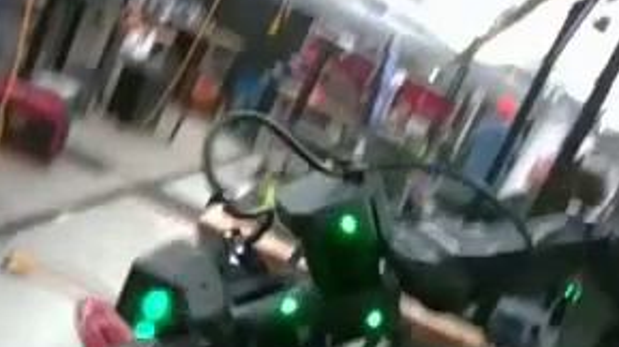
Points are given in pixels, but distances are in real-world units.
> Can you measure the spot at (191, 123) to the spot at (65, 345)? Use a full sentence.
The vector from the spot at (191, 123) to the spot at (65, 345) has a length of 3.15 metres.
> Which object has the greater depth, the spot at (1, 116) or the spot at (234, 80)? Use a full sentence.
Of the spot at (1, 116) and the spot at (234, 80), the one sitting further away is the spot at (234, 80).
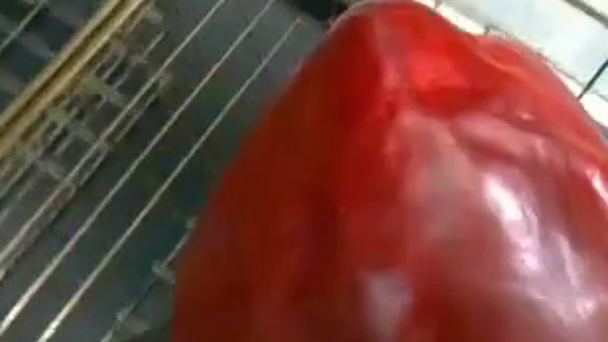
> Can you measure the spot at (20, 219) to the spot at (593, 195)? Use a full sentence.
The vector from the spot at (20, 219) to the spot at (593, 195) has a length of 0.33 metres.
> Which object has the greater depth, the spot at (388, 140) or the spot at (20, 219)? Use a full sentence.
Of the spot at (388, 140) and the spot at (20, 219), the one sitting further away is the spot at (20, 219).
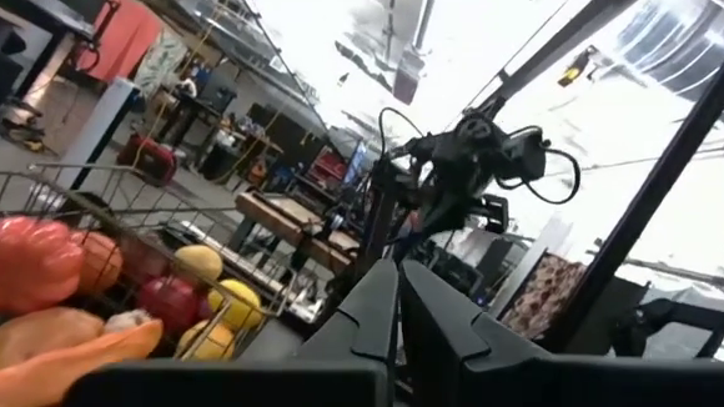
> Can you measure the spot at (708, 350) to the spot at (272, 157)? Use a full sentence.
The vector from the spot at (708, 350) to the spot at (272, 157) has a length of 4.59 metres.
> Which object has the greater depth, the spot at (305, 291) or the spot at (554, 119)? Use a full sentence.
Of the spot at (305, 291) and the spot at (554, 119), the one sitting further away is the spot at (554, 119).
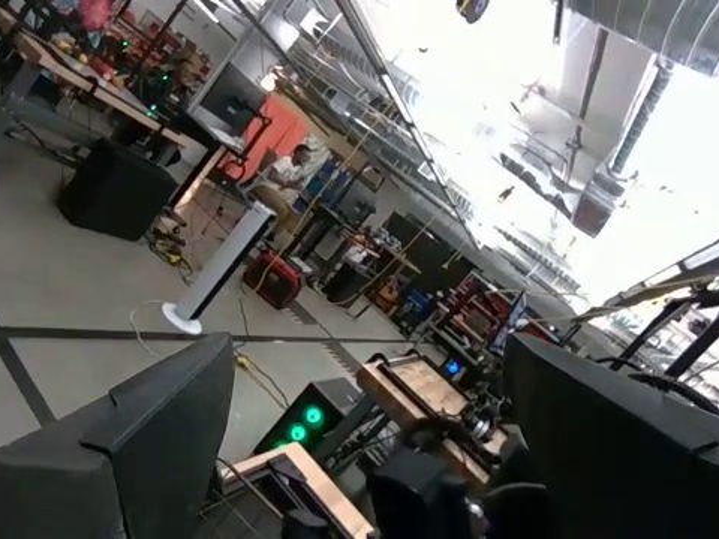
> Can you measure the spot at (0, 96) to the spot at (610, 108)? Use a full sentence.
The vector from the spot at (0, 96) to the spot at (610, 108) has a length of 4.18 metres.
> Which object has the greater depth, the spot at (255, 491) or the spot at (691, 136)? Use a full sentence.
Of the spot at (255, 491) and the spot at (691, 136), the one sitting further away is the spot at (691, 136).
